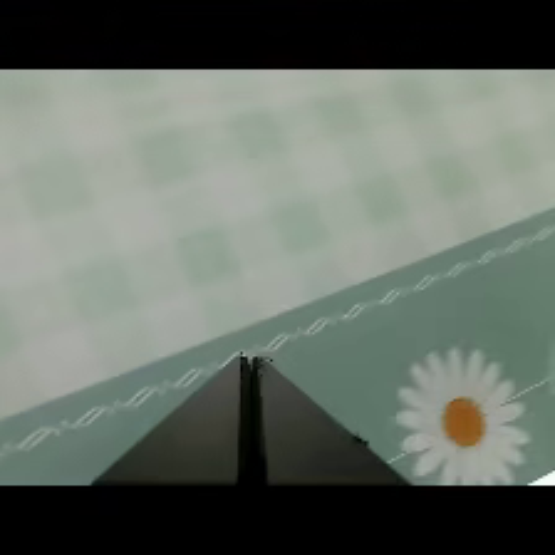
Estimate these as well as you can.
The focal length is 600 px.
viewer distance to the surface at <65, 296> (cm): 38.6
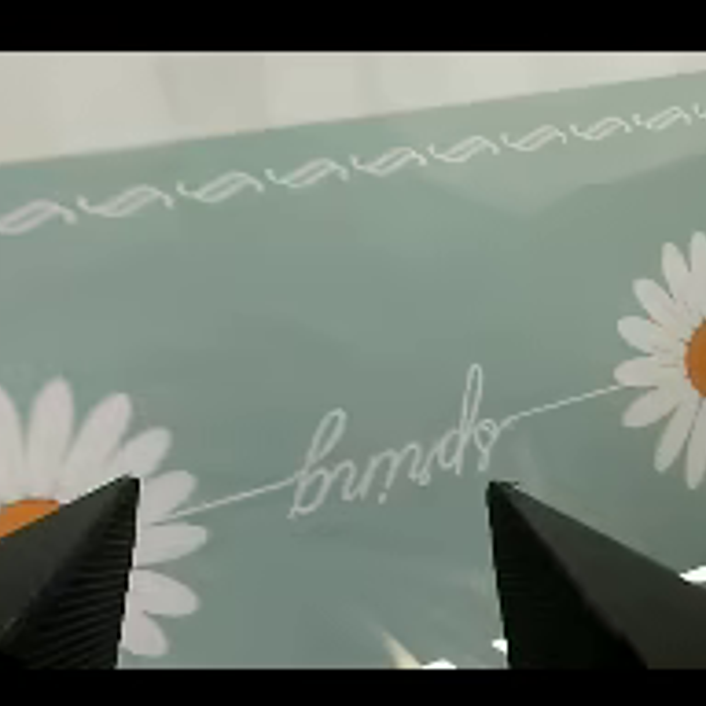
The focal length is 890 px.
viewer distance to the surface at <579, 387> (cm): 38.8
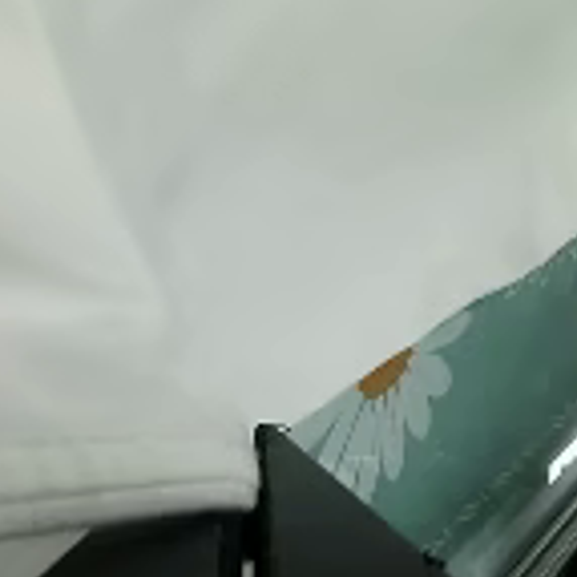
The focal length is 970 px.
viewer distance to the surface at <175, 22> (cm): 19.3
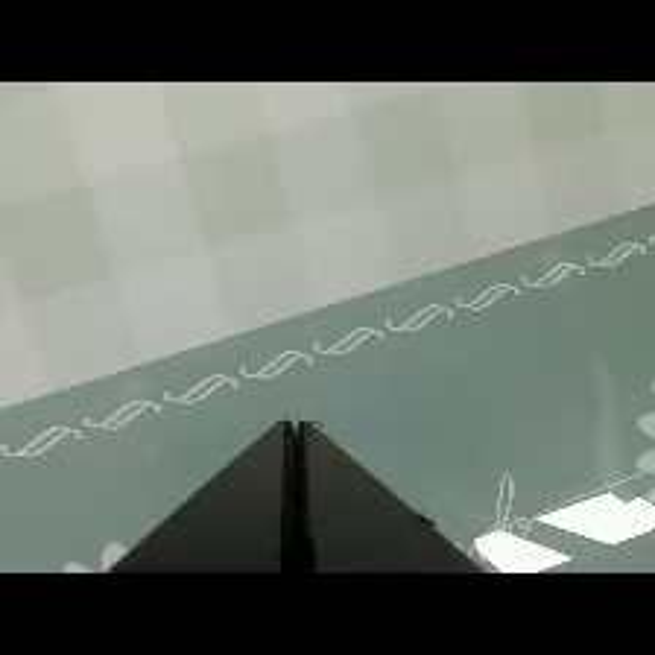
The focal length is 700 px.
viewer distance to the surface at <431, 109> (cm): 31.4
